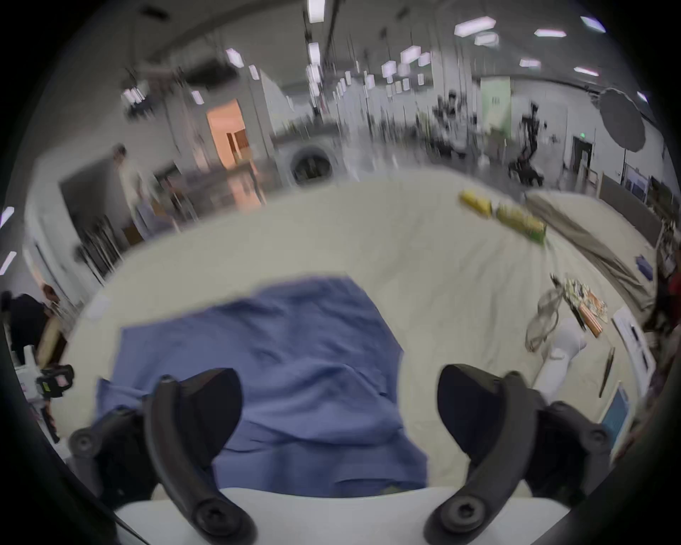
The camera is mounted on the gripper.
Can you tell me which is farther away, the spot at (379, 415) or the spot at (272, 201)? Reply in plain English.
The spot at (272, 201) lies farther out.
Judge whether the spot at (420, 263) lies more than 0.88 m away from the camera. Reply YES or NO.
NO.
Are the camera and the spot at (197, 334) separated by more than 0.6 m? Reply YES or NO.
NO.
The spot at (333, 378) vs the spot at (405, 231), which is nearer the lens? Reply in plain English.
Pretty sure it's the spot at (333, 378).
